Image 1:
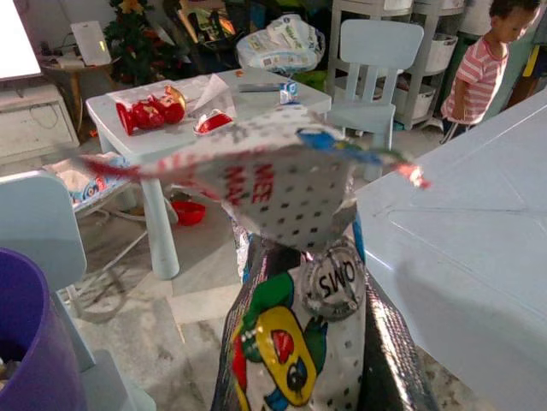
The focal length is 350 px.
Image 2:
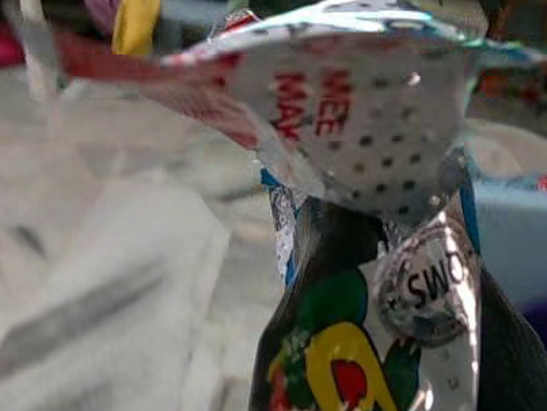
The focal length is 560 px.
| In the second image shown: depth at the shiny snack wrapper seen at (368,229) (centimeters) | 6 |
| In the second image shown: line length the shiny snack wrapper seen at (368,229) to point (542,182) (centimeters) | 121 |
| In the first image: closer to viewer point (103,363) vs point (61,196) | point (61,196) |
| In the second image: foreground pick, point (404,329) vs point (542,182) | point (404,329) |
